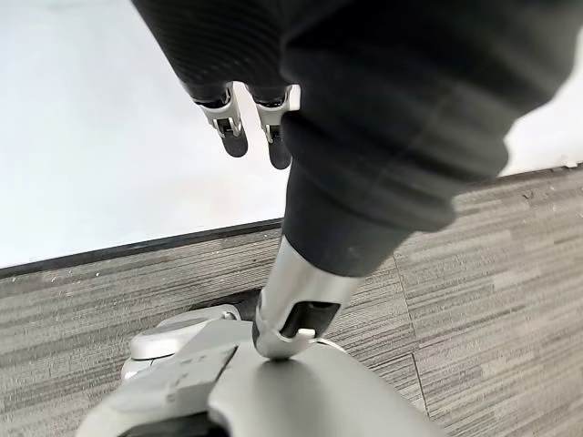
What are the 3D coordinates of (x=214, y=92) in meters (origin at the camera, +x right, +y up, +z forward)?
(-0.038, 0.065, 0.130)

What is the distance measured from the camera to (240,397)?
82 millimetres

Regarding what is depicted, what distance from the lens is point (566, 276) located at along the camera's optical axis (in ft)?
2.670

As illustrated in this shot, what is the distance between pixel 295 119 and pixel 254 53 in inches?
1.60

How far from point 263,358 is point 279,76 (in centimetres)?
10.3

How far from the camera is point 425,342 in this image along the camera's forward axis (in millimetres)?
673

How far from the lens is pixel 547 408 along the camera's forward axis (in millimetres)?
727

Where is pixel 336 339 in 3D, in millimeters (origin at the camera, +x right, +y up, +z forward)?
(85, -230, 624)

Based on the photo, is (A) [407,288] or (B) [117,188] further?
(A) [407,288]

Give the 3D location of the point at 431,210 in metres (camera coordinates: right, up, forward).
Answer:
(0.032, 0.006, 0.069)

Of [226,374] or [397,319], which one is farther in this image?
[397,319]

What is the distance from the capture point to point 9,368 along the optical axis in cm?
44.4

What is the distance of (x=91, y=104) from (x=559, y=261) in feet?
3.670

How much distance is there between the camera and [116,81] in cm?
27.4

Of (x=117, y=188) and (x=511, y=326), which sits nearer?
(x=117, y=188)

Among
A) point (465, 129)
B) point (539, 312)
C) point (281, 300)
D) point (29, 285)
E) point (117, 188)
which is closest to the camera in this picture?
point (465, 129)

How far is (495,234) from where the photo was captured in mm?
774

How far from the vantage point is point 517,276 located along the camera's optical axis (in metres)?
0.772

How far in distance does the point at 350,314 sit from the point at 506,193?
0.584 metres

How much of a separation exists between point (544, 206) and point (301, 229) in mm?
1055

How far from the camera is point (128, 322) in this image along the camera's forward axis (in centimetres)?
49.9

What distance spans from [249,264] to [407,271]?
1.268ft

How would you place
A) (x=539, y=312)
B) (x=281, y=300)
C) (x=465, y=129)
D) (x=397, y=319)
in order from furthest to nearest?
(x=539, y=312) → (x=397, y=319) → (x=281, y=300) → (x=465, y=129)
